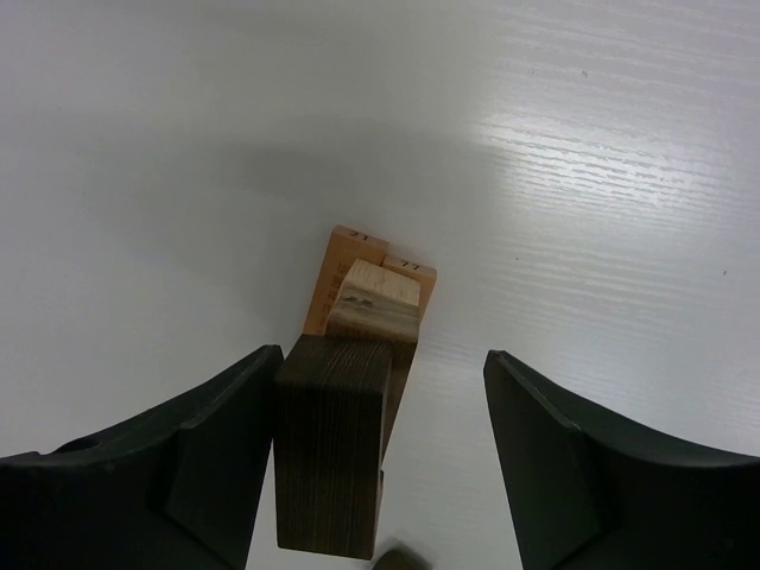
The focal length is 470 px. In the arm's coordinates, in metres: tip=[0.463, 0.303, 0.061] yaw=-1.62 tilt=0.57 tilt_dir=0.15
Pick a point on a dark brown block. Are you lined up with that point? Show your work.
Dark brown block: pixel (330, 385)
Where the gripper would land: (379, 358)
Error right in the picture ≈ -0.008 m
Error up in the picture ≈ 0.006 m (measured in the arm's xy plane; from this camera angle, the point appears below the landing spot)
Picture right, in the arm's axes = (cos(yaw), sin(yaw)) = (cos(-1.62), sin(-1.62)) = (-0.049, -0.999)
Picture up, in the arm's axes = (-sin(yaw), cos(yaw)) = (0.999, -0.049)
Move = error right × picture right + error up × picture up = -0.008 × (-0.049, -0.999) + 0.006 × (0.999, -0.049) = (0.006, 0.008) m
Target = tip + move = (0.463, 0.303) + (0.006, 0.008) = (0.469, 0.311) m
Distance to move = √(0.006² + 0.008²) = 0.010 m
Lined up (within 0.02 m)? 0.010 < 0.02, so yes
